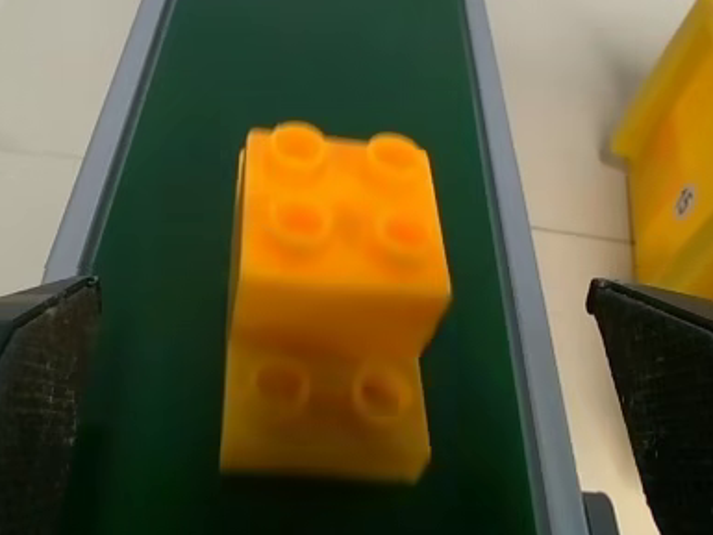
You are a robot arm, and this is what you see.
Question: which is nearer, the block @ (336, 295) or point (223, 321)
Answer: Closer: the block @ (336, 295)

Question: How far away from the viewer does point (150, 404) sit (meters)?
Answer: About 0.11 meters from the camera.

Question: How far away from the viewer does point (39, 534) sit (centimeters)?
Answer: About 7 centimeters from the camera.

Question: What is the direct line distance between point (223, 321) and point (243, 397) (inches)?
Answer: They're about 1 inch apart.

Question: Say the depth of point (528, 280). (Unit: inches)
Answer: The camera is 6 inches from point (528, 280).

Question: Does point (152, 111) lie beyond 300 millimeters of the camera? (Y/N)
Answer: N

